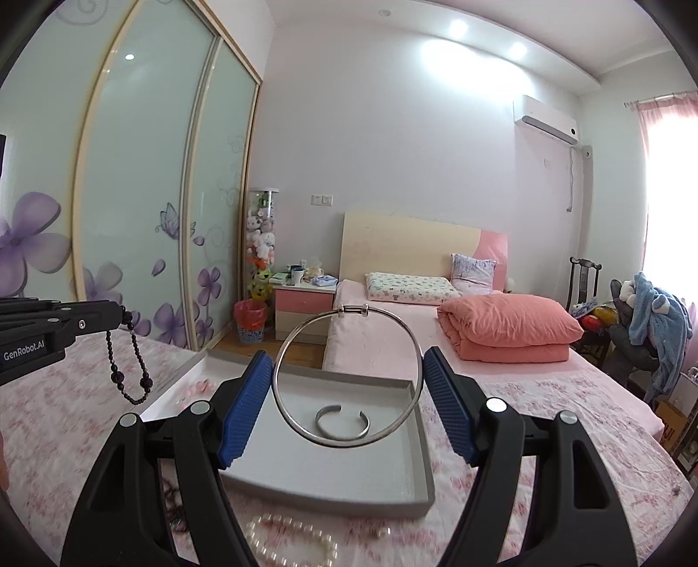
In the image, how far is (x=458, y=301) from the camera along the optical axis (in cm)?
132.6

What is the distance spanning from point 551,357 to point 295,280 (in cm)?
178.6

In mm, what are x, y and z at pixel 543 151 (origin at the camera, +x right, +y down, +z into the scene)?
(2032, -1372, 2004)

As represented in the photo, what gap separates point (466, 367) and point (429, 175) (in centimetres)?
170.0

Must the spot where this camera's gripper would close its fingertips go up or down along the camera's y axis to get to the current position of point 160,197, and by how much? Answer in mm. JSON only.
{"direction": "up", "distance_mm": 486}

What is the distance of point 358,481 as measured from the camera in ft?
0.722

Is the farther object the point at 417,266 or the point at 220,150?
the point at 417,266

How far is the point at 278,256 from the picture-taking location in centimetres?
229.2

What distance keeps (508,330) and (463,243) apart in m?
1.300

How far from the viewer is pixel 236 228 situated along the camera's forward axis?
211.3 cm

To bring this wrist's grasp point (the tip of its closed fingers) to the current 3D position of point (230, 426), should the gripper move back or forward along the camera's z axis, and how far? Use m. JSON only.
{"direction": "back", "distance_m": 0.063}

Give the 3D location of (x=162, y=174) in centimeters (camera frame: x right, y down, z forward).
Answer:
(-97.8, -57.5, 108.7)

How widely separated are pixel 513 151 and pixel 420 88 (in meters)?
1.077

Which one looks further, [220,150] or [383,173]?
[383,173]

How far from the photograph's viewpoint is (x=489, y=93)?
1899mm

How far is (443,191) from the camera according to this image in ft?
7.053

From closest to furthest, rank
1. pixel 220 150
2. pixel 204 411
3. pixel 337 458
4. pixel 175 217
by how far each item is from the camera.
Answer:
1. pixel 204 411
2. pixel 337 458
3. pixel 175 217
4. pixel 220 150

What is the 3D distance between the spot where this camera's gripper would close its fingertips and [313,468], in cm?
19.3

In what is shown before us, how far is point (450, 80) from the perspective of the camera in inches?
74.66

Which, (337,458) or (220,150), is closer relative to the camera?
(337,458)

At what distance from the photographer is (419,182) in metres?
2.139

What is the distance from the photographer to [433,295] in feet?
5.868

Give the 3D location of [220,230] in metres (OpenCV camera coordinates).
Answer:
(-0.956, -0.392, 1.838)

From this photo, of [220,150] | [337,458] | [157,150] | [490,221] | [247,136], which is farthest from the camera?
[490,221]

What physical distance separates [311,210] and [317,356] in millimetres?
1198

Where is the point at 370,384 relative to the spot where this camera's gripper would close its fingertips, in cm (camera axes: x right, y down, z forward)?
(3.1, 11.0, 24.0)

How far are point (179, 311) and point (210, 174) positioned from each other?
923mm
